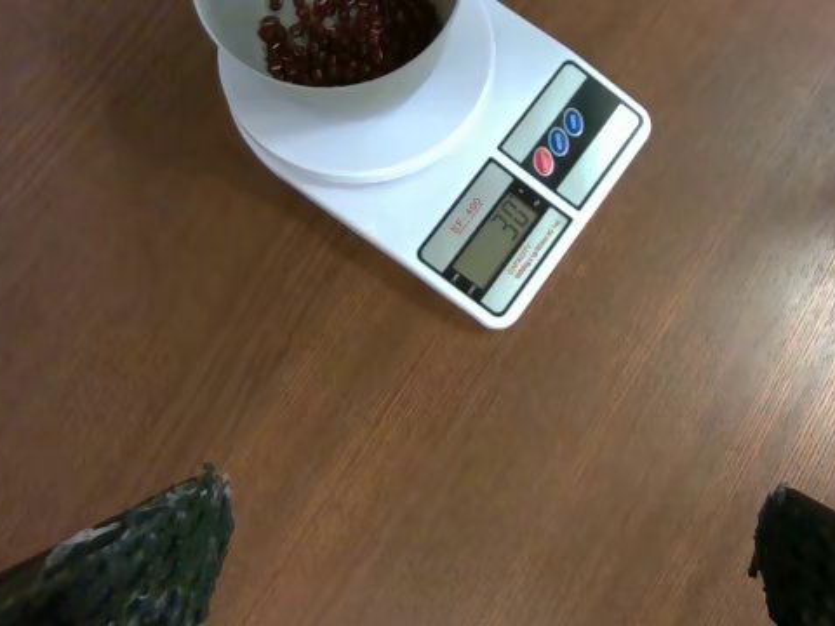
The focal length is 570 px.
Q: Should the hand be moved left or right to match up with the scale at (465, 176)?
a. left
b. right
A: a
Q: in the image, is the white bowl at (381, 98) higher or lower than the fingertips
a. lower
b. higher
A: b
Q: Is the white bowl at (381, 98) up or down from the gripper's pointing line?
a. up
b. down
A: a
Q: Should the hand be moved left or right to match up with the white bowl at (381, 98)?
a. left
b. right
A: a
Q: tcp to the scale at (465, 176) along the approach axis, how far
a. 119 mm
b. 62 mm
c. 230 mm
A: c
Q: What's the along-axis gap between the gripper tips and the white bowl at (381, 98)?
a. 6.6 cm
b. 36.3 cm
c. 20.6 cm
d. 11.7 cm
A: c
